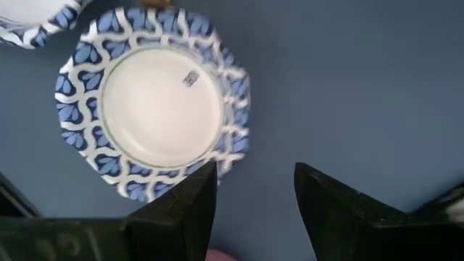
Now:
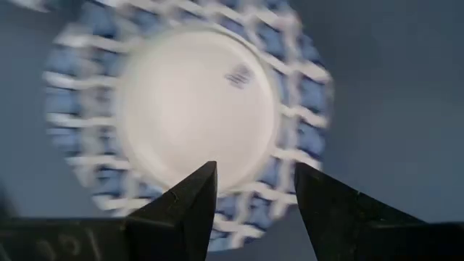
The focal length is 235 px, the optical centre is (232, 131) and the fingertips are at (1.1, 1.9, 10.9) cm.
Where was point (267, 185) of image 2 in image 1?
[220, 150]
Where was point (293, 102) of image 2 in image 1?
[227, 93]
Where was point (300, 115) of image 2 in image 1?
[233, 101]
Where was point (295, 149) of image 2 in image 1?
[233, 124]
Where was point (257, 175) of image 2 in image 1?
[215, 146]
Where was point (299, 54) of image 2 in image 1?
[220, 61]
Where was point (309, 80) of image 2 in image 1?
[234, 77]
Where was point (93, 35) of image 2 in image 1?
[83, 63]
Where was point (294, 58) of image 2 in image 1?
[222, 64]
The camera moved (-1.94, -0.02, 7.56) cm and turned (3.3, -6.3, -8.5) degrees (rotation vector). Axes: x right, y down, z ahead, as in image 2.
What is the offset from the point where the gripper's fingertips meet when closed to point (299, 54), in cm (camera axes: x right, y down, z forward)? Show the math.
Same point in image 1: (220, 61)
Lens distortion: small
With the camera's turn undone = (220, 61) rotated by (-3.3, 6.3, 8.5) degrees = (255, 76)
Disparity in x = 255 - 299 = -44 px
Pixels from centre = 255 - 232 = 23 px
Depth = (focal length * move right - pixels from centre * move ahead) / disparity = (235 * (-1.94) - 23 * 7.56) / (-44) = (-455.9 - 173.88) / (-44) = -629.78 / (-44) = 14.3 cm
Right of the camera = (x - centre x) * depth / focal length = (299 - 232) * 14.3 / 235 = 4.1 cm
Down from the camera = (y - centre y) * depth / focal length = (54 - 131) * 14.3 / 235 = -4.7 cm
From the fingertips = (right, down, depth) - fingertips = (4.1, -4.7, 14.3) - (1.1, 1.9, 10.9) = (3.0, -6.6, 3.4) cm
Between the fingers? no
